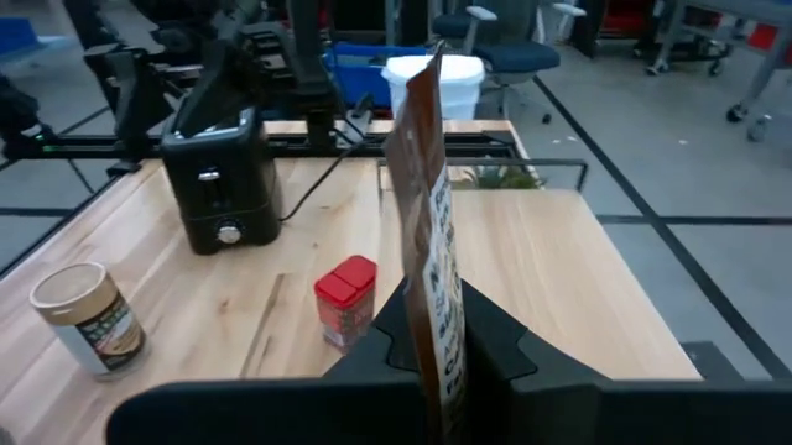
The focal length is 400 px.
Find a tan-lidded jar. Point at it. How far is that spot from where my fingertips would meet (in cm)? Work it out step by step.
Where the fingertips would meet: pixel (436, 293), depth ≈ 10.9 cm
Tan-lidded jar: pixel (78, 300), depth ≈ 34.0 cm
Forward = object depth − fingertip depth = 34.0 − 10.9 = 23.1 cm
Right of the fingertips ≈ -28.4 cm
Down from the fingertips ≈ 4.7 cm
Total distance = √(forward² + right² + down²) = √(23.1² + (-28.4)² + 4.7²) = 36.9 cm
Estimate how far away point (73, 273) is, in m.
0.369
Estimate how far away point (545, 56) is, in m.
2.522
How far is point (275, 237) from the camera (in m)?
0.581
